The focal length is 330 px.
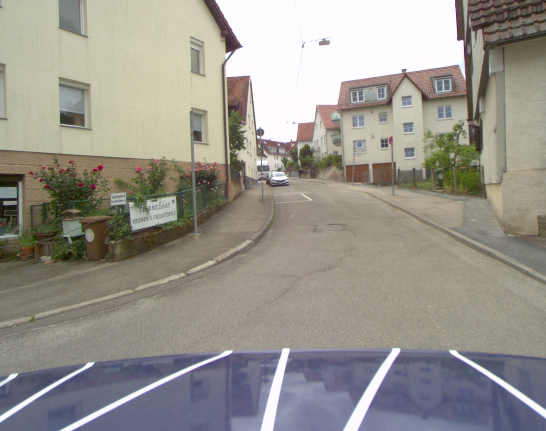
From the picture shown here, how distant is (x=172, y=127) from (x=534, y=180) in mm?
11505

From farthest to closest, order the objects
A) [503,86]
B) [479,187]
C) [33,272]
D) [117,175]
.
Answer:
[479,187] → [117,175] → [33,272] → [503,86]

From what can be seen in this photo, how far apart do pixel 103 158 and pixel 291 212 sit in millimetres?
7013

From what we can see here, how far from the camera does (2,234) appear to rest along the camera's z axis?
31.0 ft

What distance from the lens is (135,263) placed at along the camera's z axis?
22.7 feet

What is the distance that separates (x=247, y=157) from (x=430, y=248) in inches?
1028

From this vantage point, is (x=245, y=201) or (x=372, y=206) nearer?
(x=372, y=206)

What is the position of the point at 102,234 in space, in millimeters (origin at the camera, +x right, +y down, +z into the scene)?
(-4133, 426, 8225)

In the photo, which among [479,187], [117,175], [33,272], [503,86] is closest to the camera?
[503,86]

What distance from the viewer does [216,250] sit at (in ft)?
24.7

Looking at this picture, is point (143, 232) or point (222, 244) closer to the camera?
point (143, 232)

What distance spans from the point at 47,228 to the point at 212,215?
4.49m

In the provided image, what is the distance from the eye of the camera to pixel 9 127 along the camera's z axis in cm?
885

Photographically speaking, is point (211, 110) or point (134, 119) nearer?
point (134, 119)

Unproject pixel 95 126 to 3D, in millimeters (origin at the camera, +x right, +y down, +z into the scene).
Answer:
(-5639, -2846, 10445)

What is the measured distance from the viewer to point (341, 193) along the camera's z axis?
66.9 feet

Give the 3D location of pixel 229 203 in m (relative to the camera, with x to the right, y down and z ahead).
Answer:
(-1.92, -0.58, 14.63)

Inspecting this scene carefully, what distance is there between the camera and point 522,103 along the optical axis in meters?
5.93

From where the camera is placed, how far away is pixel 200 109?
1368 centimetres

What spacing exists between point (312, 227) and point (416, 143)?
2672cm

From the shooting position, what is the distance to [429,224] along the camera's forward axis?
851cm

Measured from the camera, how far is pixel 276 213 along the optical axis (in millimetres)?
13498

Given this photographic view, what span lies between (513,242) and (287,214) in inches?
305
